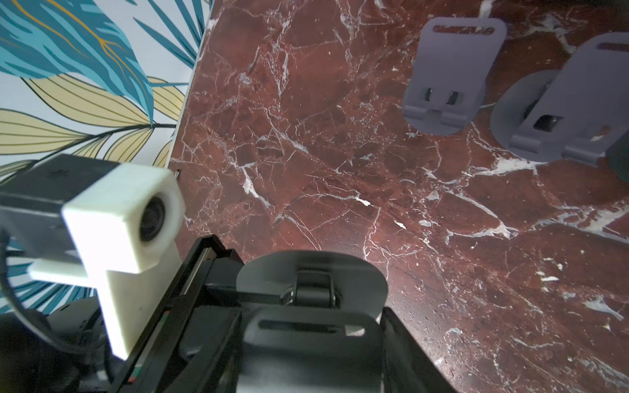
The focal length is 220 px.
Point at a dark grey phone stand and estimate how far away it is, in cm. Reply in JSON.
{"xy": [459, 45], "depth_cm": 18.0}
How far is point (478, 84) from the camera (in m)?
0.194
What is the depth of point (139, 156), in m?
0.505
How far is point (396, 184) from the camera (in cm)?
28.3
